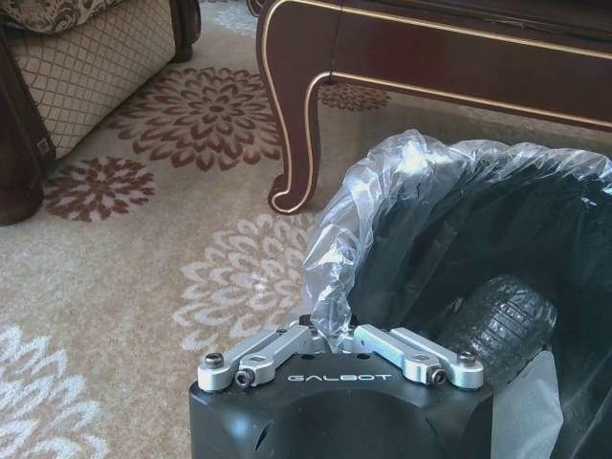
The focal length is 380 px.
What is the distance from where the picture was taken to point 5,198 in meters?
0.64

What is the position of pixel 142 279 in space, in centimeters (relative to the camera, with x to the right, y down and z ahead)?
(-28.6, 7.6, 64.9)

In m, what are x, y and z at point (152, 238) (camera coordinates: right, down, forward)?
(-0.297, 0.005, 0.716)

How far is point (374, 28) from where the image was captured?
52.9cm

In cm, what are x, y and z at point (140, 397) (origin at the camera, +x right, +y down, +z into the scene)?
(-23.1, 22.2, 51.4)

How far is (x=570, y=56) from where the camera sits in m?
0.52

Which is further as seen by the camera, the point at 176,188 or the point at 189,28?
the point at 189,28

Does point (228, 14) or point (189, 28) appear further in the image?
point (228, 14)

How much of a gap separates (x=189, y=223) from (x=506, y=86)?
602mm

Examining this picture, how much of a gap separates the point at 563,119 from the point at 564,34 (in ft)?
0.43

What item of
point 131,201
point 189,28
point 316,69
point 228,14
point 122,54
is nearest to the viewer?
point 316,69

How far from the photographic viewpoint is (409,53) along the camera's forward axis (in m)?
0.54

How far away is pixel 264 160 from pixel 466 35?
540 millimetres

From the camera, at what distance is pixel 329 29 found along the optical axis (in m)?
0.54

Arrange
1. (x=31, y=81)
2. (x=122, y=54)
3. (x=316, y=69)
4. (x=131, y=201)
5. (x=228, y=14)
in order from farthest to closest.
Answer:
(x=228, y=14) > (x=122, y=54) > (x=131, y=201) > (x=31, y=81) > (x=316, y=69)

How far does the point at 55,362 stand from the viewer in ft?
1.75

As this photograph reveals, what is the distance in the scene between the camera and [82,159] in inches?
33.64

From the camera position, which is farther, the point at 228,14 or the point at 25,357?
the point at 228,14

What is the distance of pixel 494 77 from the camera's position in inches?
21.70

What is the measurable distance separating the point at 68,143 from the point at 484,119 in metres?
1.21

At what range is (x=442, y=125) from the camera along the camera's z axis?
117.9cm

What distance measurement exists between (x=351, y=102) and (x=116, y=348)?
98.4 cm

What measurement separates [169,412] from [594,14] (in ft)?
2.48
